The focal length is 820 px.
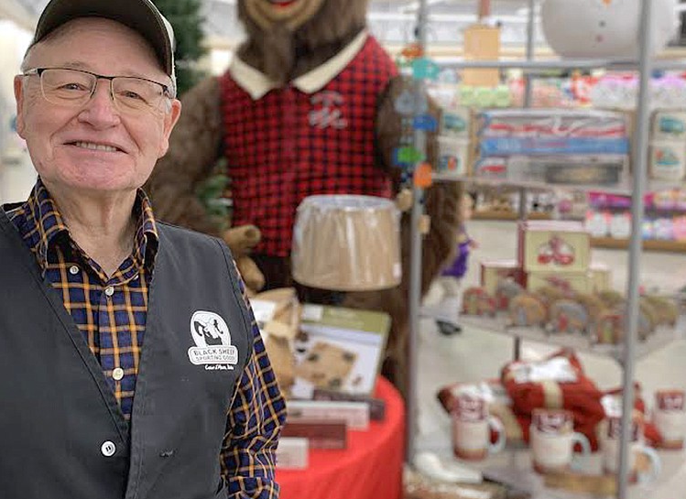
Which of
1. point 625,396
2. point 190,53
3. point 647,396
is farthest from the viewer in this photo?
point 647,396

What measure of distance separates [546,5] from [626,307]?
100cm

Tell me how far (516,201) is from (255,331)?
83.1 inches

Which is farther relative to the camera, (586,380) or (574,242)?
(586,380)

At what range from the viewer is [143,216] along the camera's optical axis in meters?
0.90

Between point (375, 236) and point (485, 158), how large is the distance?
688 millimetres

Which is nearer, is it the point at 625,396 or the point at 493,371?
the point at 625,396

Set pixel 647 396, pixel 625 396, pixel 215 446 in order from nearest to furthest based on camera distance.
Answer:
1. pixel 215 446
2. pixel 625 396
3. pixel 647 396

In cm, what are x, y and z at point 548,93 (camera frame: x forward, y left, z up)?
(503, -125, 95)

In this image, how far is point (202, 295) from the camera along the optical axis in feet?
3.03

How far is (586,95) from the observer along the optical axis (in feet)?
17.3

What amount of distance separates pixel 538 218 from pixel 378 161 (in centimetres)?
65

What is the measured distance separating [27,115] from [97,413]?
29cm

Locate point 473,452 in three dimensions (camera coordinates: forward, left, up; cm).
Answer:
(264, -42, -65)

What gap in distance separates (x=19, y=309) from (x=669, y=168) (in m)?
2.00

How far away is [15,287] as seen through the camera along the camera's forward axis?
0.80 metres

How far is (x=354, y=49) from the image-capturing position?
2.57 metres

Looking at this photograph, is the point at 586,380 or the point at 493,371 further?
the point at 493,371

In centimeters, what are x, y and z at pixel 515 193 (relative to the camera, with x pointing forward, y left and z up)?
(293, -61, 20)

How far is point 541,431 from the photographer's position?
8.37 ft

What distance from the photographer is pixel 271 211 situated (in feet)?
8.31

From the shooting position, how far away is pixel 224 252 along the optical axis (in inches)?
39.4

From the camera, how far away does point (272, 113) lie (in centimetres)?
255
